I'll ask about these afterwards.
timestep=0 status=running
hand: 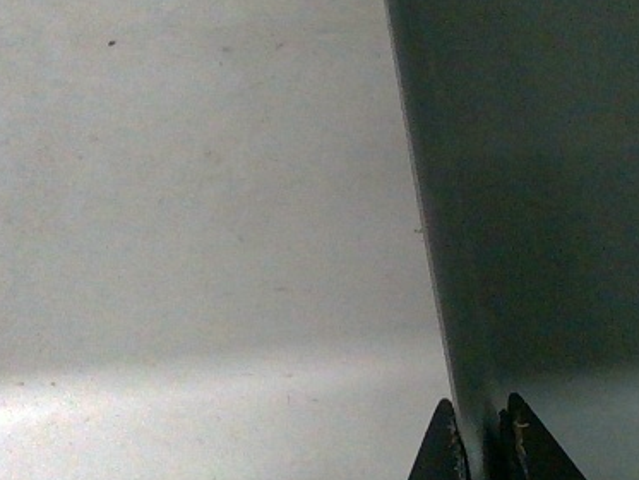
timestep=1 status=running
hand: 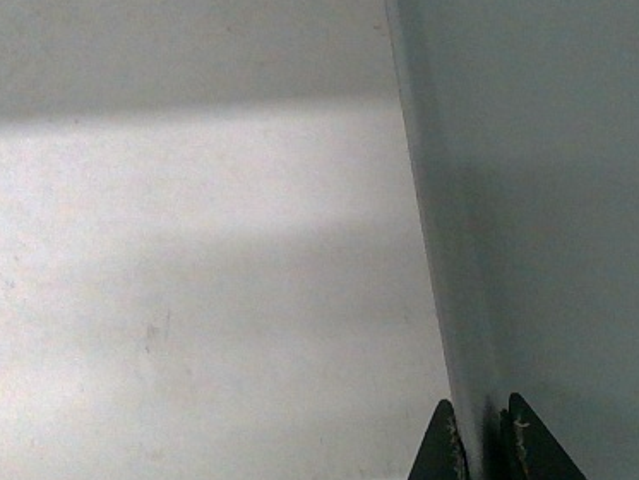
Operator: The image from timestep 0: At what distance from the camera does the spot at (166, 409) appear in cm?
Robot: 20.6 cm
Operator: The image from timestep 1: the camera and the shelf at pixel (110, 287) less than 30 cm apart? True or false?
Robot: True
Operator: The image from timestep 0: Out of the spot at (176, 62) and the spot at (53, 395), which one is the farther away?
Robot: The spot at (176, 62)
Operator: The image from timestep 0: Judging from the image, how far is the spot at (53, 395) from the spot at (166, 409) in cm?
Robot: 3.3 cm
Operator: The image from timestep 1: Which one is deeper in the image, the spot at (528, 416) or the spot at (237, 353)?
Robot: The spot at (237, 353)
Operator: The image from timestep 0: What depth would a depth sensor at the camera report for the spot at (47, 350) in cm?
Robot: 21.8 cm
